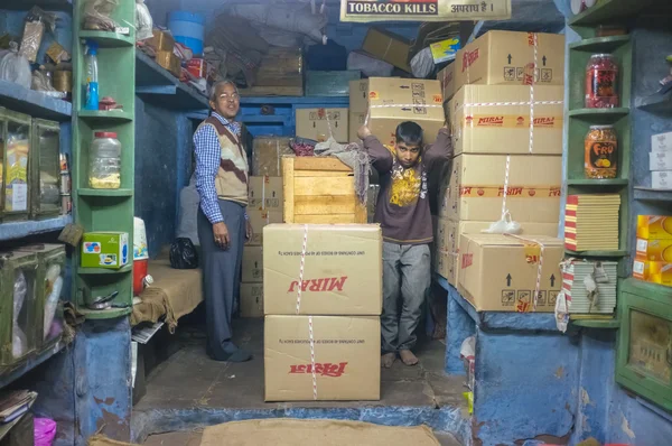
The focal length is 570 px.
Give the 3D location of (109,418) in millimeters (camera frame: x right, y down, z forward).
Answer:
(-1109, 955, 2775)

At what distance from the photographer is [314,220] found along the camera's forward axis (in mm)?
3168

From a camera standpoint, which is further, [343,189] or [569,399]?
[343,189]

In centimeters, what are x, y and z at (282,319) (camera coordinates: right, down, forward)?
(-27, 49, 286)

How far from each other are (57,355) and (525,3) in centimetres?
303

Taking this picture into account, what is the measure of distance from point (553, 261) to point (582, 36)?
1.04 m

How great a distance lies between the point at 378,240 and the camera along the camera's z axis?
285cm

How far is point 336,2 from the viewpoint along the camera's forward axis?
5566 mm

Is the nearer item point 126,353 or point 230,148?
point 126,353

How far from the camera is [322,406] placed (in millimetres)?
2879

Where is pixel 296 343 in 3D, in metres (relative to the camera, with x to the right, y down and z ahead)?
(-0.20, 0.61, 2.87)

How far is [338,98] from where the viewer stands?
5.52 metres

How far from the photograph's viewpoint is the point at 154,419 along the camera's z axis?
113 inches

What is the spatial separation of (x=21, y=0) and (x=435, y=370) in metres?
2.94

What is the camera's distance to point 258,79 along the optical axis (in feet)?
17.9

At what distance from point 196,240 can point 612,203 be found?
3.11 metres

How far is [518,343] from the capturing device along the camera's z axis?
271cm

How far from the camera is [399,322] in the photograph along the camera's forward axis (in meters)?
3.71

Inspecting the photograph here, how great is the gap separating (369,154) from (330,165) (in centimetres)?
30

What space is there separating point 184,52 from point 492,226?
109 inches
